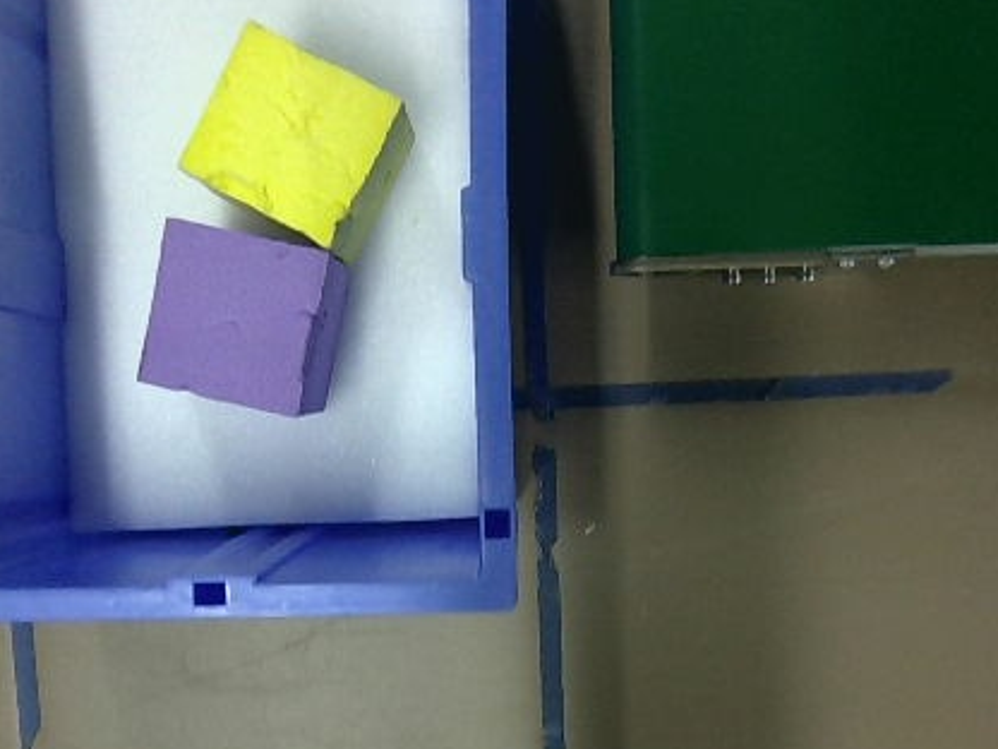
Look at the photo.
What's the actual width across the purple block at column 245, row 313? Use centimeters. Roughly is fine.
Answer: 7 centimeters.
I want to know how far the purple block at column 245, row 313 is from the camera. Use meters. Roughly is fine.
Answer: 0.40 meters.
